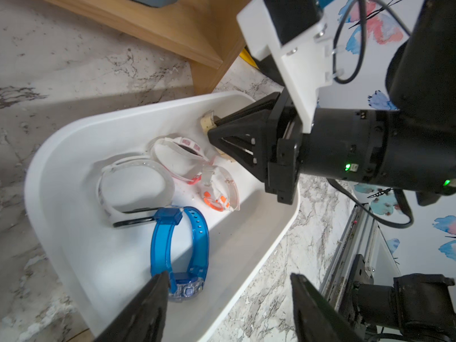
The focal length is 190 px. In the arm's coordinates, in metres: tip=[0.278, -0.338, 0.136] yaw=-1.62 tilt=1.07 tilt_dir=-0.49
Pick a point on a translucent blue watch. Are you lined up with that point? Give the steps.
Translucent blue watch: at (186, 282)
Going straight down, the gripper lands at: (167, 279)
Offset right in the picture ≈ 0.018 m
Offset up in the picture ≈ -0.003 m
Picture right, in the arm's axes = (cos(yaw), sin(yaw)) = (cos(-1.62), sin(-1.62)) = (-0.049, -0.999)
Picture up, in the arm's axes = (-sin(yaw), cos(yaw)) = (0.999, -0.049)
Move = offset right · picture right + offset up · picture up = 0.018 · (-0.049, -0.999) + (-0.003) · (0.999, -0.049) = (-0.004, -0.018) m
Goal = tip + move = (0.278, -0.338) + (-0.004, -0.018) = (0.274, -0.356) m
Distance to move = √((-0.004)² + (-0.018)²) = 0.018 m
Lined up (within 0.02 m)? 0.018 < 0.02, so yes
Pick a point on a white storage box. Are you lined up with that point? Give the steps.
White storage box: at (99, 257)
Going straight down, the gripper lands at: (167, 279)
Offset right in the picture ≈ -0.047 m
Offset up in the picture ≈ 0.015 m
Picture right, in the arm's axes = (cos(yaw), sin(yaw)) = (cos(-1.62), sin(-1.62)) = (-0.049, -0.999)
Picture up, in the arm's axes = (-sin(yaw), cos(yaw)) = (0.999, -0.049)
Move = offset right · picture right + offset up · picture up = -0.047 · (-0.049, -0.999) + 0.015 · (0.999, -0.049) = (0.017, 0.046) m
Goal = tip + move = (0.278, -0.338) + (0.017, 0.046) = (0.295, -0.292) m
Distance to move = √(0.017² + 0.046²) = 0.049 m
Lined up (within 0.02 m)? 0.049 ≥ 0.02, so no
